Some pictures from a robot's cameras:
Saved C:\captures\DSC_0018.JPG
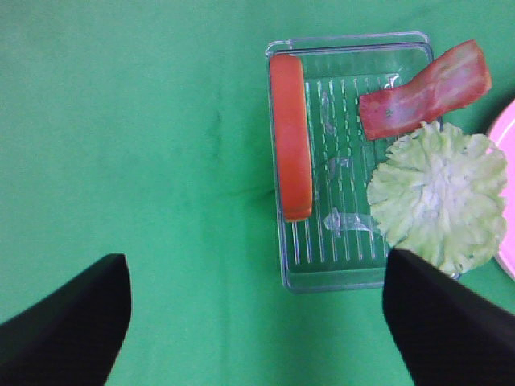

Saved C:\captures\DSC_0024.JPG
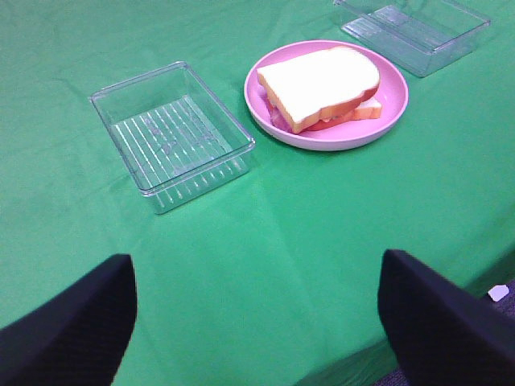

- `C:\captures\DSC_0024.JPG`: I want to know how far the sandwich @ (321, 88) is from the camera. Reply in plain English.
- It's 49.1 centimetres away.
